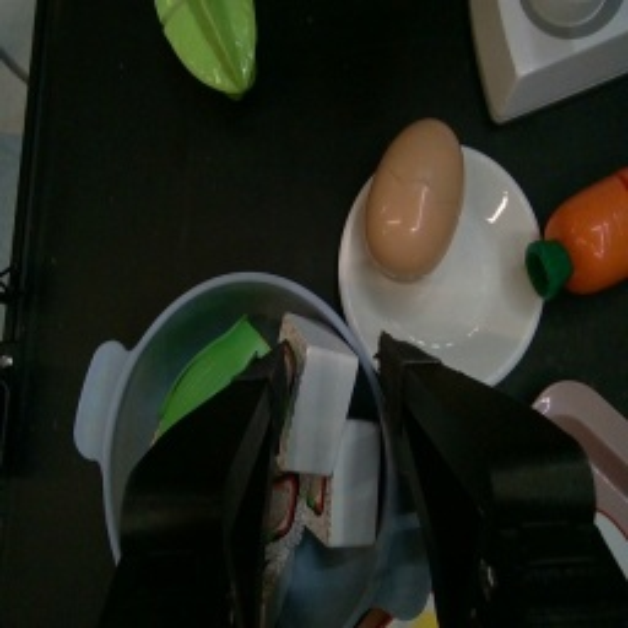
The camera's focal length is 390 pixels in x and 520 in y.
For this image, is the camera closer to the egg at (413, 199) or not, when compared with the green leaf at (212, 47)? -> yes
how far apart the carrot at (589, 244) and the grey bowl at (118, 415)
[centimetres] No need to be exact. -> 21 cm
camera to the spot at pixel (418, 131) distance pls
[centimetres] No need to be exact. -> 17 cm
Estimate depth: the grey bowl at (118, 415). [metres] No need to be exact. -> 0.16 m
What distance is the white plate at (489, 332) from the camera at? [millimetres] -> 186 mm
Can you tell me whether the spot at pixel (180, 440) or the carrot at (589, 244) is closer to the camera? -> the spot at pixel (180, 440)
